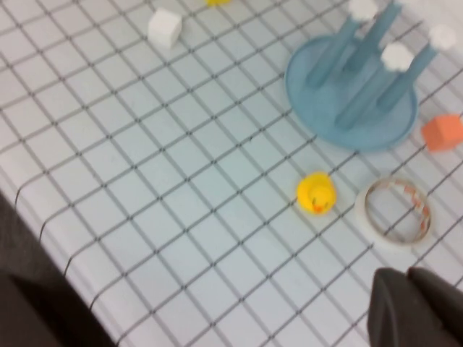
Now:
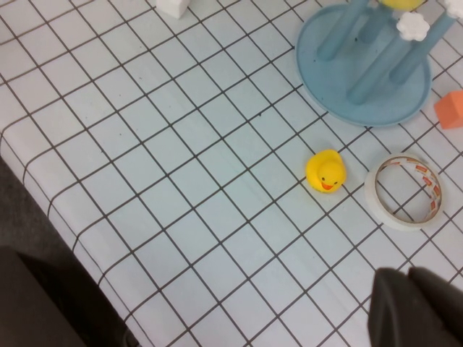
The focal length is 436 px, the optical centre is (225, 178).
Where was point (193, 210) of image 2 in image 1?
[185, 232]
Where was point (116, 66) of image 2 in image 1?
[109, 94]
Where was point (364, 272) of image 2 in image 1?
[357, 293]
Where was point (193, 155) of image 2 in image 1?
[185, 179]
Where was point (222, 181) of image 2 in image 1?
[214, 203]
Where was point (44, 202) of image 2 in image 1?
[36, 225]
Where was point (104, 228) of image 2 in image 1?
[96, 251]
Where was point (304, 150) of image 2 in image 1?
[294, 173]
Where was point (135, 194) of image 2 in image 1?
[127, 218]
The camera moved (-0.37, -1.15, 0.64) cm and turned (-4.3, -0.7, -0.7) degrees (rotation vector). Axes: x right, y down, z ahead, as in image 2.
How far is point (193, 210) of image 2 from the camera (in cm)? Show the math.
Same point in image 1: (185, 232)
Lens distortion: small
With the camera's turn undone = (185, 232) rotated by (4.3, 0.7, 0.7) degrees = (190, 199)
Shift in y = 199 − 210 = -11 px
Pixels from centre = 199 − 178 = 21 px
Depth = (focal length × move down − pixels from centre × move ahead) / shift = (436 × (-1.15) − 21 × 0.64) / (-11) = (-501.4 − 13.44) / (-11) = -514.84 / (-11) = 46.8 cm
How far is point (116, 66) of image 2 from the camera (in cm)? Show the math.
Same point in image 1: (109, 94)
Lens distortion: small
With the camera's turn undone = (109, 94) rotated by (4.3, 0.7, 0.7) degrees = (114, 58)
Shift in y = 58 − 66 = -8 px, too small to triangulate
Depth by eye ≈ 51.4 cm
